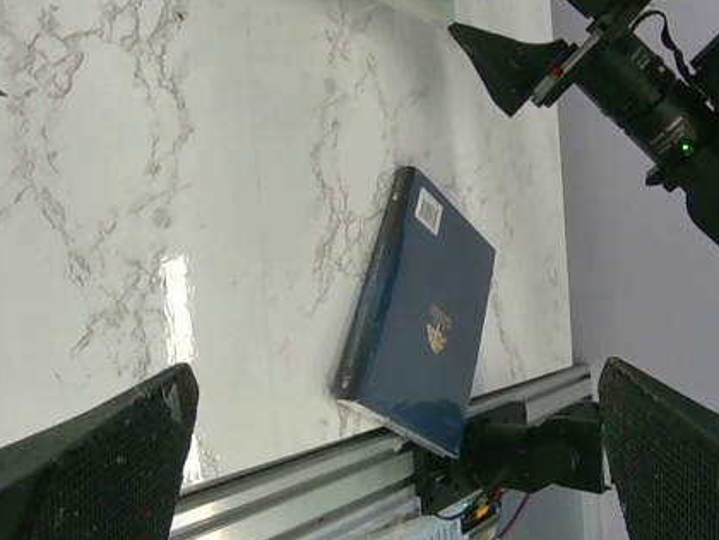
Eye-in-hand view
1. Which is nearer to us in this shot, point (410,426) or point (228,59)?
Point (228,59)
2. So how far away from us is point (493,218) in this picture? A rough figure will do.
Roughly 0.72 metres
3. Would you say point (332,72) lies more than 0.36 metres from where the camera is?
Yes
4. How far are point (332,72) and point (421,417) from each other? A rough figure will do.
Roughly 0.29 metres
5. What's the z-distance of point (35,405) from the camera? A rough figure will do.
Roughly 0.36 metres
6. From where this photo was taken, how far away is point (560,470)? A rough figure will do.
Roughly 0.56 metres
7. Measure point (493,218) to point (228,59), straight line. A rough figure will do.
Roughly 0.36 metres
8. Say whether point (421,417) is located less than 0.3 metres from the camera that shot this.
No
